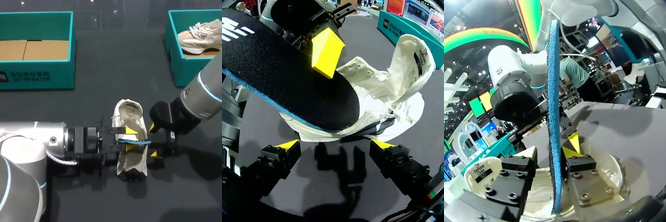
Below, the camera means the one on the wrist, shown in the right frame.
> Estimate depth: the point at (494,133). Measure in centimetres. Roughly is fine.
514 centimetres
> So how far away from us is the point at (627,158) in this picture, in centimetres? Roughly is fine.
15 centimetres
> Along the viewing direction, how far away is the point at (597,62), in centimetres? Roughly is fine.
229 centimetres
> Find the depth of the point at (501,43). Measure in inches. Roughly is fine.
135 inches
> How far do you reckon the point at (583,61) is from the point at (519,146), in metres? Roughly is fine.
2.75 metres
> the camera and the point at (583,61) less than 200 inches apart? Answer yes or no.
Yes
